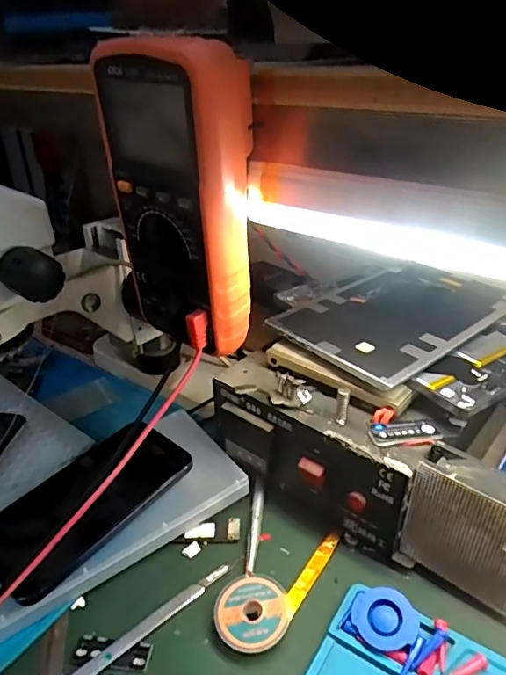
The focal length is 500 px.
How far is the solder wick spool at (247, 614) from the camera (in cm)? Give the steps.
Opposite edges: (252, 574), (252, 654)
Real span across the line of sight ≈ 5.0 cm
Apparent span = 654 - 574 = 80 px
Depth = focal length × real span / apparent span = 500 × 5.0 / 80 = 31.2 cm
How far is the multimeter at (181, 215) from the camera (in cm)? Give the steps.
Opposite edges: (169, 36), (181, 338)
Real span across the line of sight ≈ 18.1 cm
Apparent span = √((181 - 169)² + (338 - 36)²) = 302 px
Depth = focal length × real span / apparent span = 500 × 18.1 / 302 = 30.0 cm
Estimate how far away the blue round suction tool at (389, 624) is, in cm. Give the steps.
Opposite edges: (350, 619), (419, 619)
Real span across the line of sight ≈ 4.2 cm
Apparent span = 419 - 350 = 69 px
Depth = focal length × real span / apparent span = 500 × 4.2 / 69 = 30.4 cm
